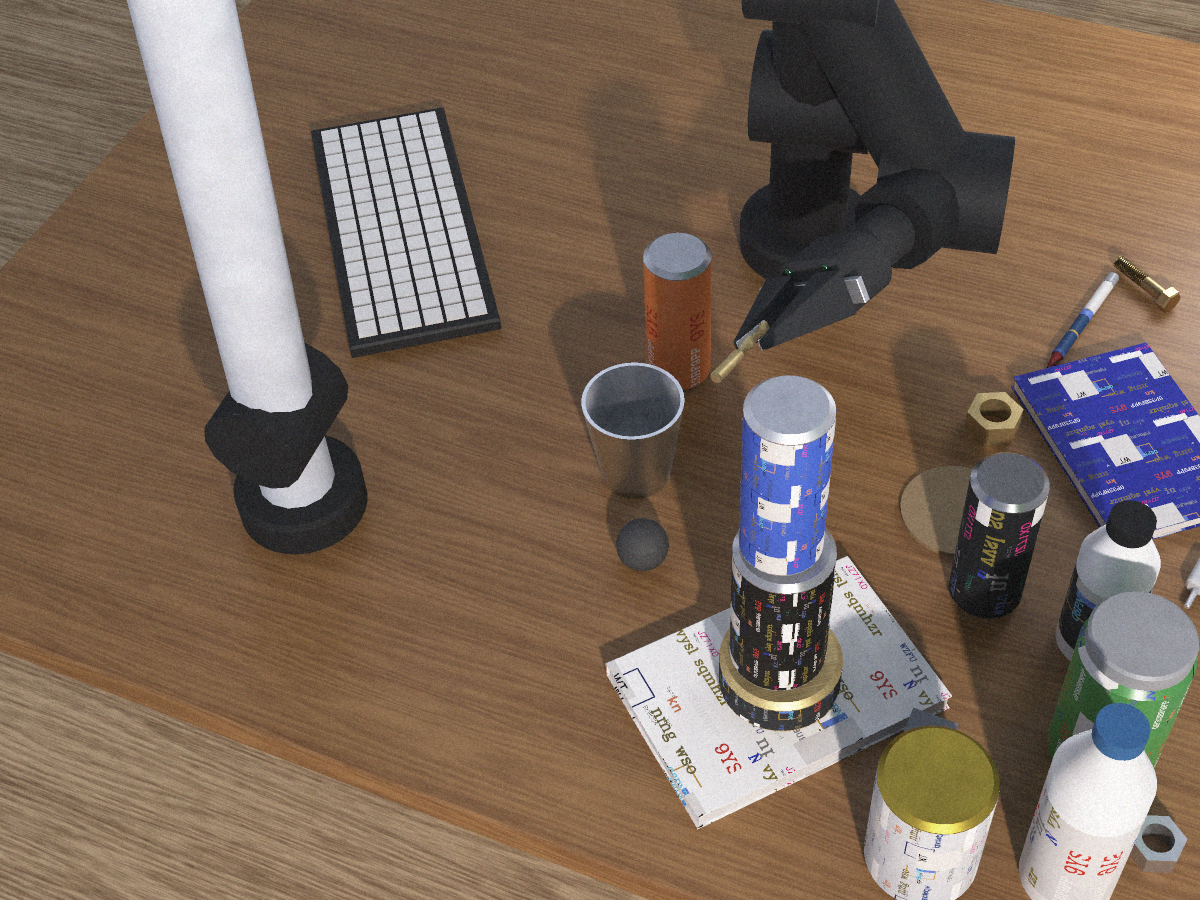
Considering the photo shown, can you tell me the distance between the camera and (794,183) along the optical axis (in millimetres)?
1372

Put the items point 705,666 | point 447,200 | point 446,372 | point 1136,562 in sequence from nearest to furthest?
1. point 1136,562
2. point 705,666
3. point 446,372
4. point 447,200

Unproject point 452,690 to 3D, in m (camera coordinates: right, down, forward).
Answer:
(-0.106, 0.173, 1.184)

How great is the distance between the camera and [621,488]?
128.1 cm

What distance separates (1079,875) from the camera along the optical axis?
39.68 inches

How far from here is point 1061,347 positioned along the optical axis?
4.458 ft

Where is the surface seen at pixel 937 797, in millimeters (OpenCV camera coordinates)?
(204, 210, 991)

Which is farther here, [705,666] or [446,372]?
[446,372]

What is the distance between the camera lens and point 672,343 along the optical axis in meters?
1.314

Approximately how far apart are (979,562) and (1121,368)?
0.283 metres

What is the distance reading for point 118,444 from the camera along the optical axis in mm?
1351

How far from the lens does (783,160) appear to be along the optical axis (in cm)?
136.3

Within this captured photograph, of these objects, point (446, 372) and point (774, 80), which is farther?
point (446, 372)

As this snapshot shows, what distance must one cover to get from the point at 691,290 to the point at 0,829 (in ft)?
3.954

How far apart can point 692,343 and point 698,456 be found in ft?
0.297

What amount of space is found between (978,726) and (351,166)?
78.2 cm

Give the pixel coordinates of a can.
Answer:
(930,814)

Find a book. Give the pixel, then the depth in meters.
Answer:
[746, 754], 1.122 meters

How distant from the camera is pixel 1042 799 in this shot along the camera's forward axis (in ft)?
3.285
